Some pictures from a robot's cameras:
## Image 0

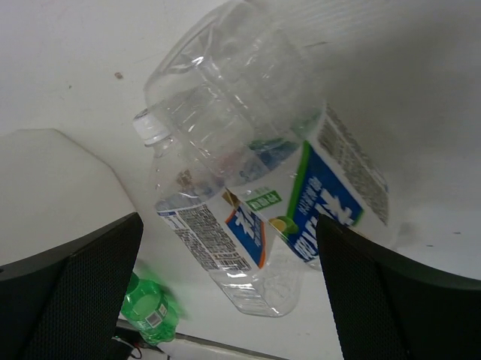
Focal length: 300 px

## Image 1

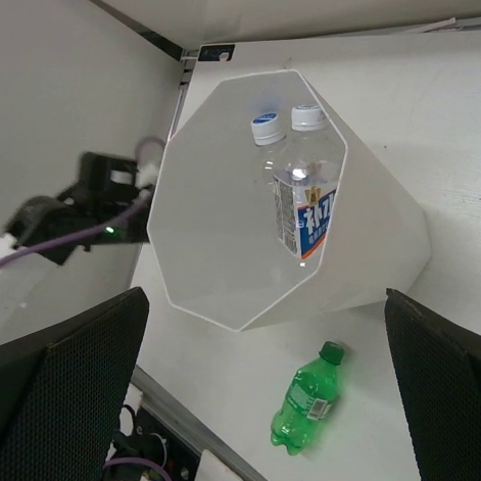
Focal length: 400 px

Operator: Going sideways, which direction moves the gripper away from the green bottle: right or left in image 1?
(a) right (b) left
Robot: (b)
